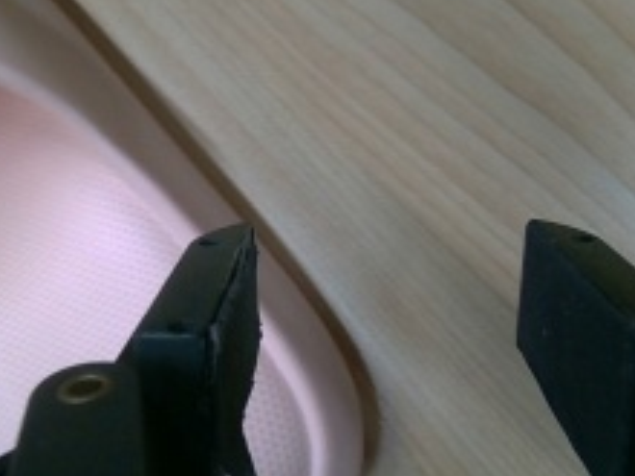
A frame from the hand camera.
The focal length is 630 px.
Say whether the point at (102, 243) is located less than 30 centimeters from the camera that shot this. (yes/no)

Yes

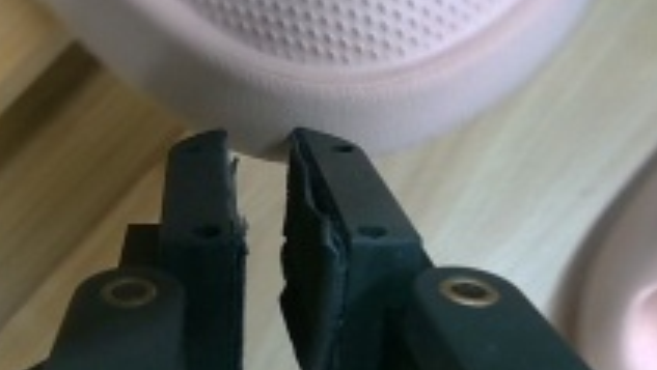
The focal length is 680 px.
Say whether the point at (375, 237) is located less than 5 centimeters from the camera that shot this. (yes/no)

No

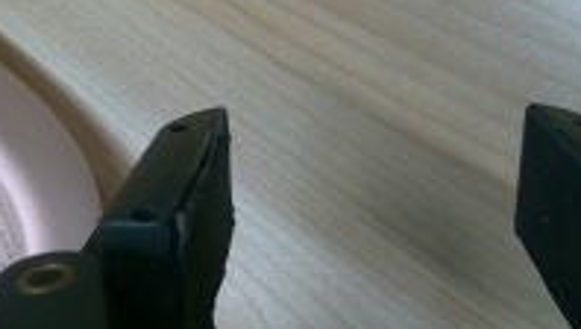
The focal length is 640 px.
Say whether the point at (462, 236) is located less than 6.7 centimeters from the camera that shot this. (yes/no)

No

